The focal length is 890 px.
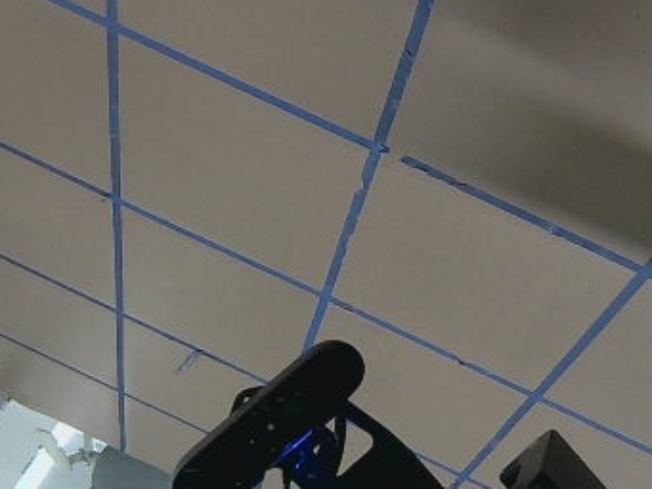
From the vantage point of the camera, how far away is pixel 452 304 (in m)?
0.842

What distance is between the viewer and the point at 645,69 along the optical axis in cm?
56.8

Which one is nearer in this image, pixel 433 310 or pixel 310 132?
pixel 310 132

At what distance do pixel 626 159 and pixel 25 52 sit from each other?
534 mm

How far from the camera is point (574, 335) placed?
802 millimetres

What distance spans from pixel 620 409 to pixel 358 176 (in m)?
0.357

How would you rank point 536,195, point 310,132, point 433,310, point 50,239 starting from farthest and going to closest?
point 50,239 → point 433,310 → point 310,132 → point 536,195

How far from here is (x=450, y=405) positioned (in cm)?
98.3

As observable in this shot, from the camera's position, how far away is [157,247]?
3.217 ft

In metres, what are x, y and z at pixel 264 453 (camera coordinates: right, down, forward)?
(-0.024, 0.081, 0.345)

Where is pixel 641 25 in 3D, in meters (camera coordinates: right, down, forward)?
(0.197, -0.137, 0.548)

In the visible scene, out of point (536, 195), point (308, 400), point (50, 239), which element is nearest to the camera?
point (308, 400)

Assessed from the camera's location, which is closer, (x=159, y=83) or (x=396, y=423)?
(x=159, y=83)

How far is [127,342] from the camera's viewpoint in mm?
1194

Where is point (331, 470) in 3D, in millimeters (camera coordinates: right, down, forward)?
(2, 90, 351)

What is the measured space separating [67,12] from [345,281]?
13.88 inches

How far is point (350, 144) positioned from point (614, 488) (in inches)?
20.54

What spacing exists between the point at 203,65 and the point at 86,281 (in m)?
0.462

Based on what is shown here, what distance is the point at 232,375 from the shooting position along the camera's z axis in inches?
44.96

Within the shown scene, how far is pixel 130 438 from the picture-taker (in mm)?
1463

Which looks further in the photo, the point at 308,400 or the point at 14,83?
the point at 14,83

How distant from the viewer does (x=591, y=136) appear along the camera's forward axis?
0.627m

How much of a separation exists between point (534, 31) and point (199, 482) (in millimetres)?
383
